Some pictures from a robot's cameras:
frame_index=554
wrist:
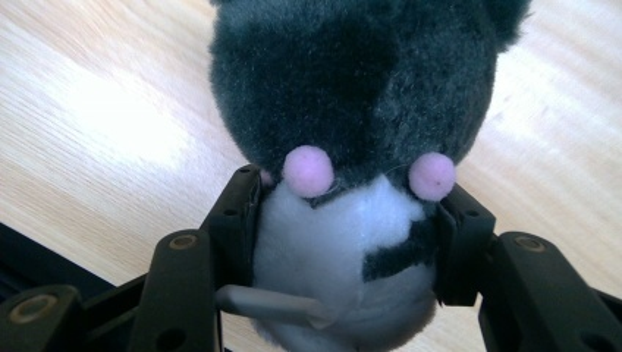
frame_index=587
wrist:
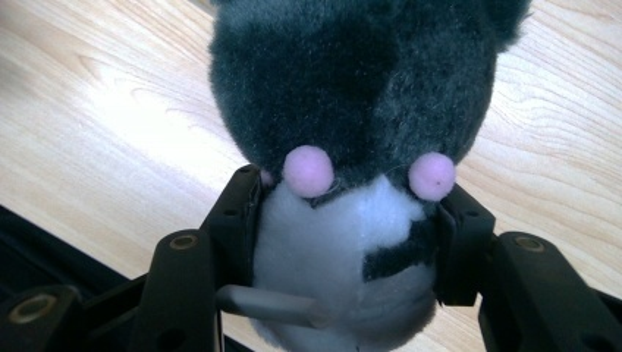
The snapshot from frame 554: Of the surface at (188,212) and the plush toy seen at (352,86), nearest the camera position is the plush toy seen at (352,86).
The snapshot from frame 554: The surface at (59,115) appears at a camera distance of 15.2 centimeters.
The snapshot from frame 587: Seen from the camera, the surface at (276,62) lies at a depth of 6.5 centimeters.
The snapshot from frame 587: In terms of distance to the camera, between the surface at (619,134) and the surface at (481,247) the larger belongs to the surface at (619,134).
